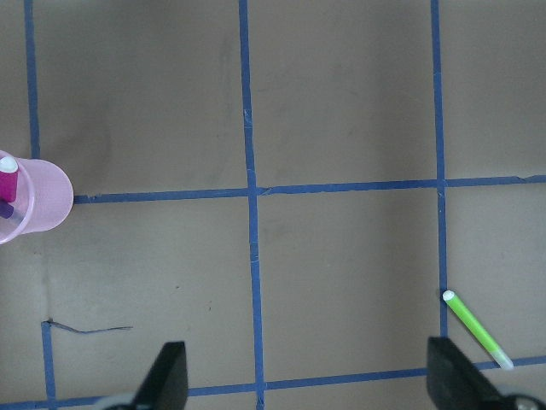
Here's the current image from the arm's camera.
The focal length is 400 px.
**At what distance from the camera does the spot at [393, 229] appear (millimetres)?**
Around 495 mm

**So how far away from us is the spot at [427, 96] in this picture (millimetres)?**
Around 493 mm

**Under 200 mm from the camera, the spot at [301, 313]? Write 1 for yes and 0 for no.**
0

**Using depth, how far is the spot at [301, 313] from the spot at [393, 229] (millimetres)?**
Around 155 mm

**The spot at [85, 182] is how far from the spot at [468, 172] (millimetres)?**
Around 467 mm

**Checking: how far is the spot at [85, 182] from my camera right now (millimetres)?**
Around 460 mm

